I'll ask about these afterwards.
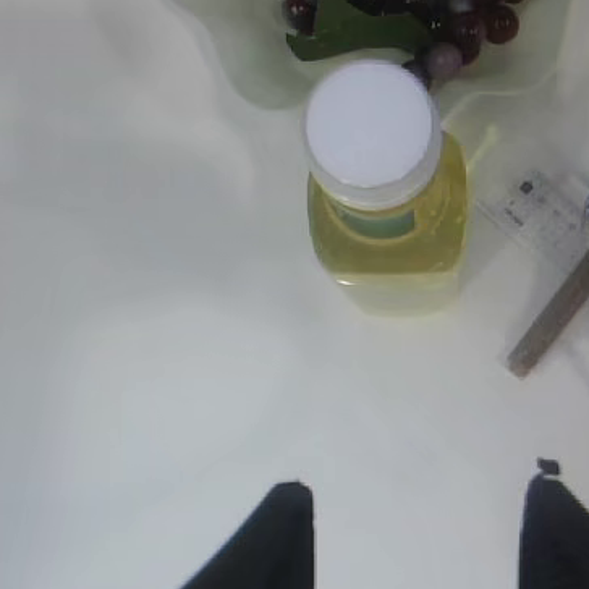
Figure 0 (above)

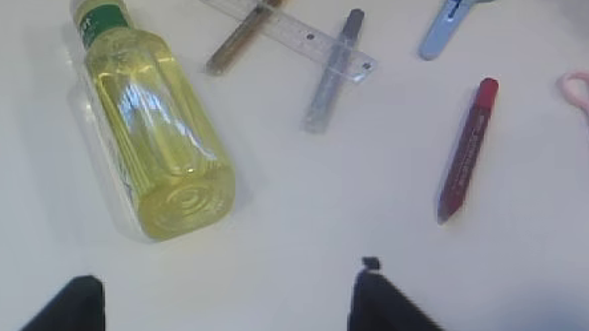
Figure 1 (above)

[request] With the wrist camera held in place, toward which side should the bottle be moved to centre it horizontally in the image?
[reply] right
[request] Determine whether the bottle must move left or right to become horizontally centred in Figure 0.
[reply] left
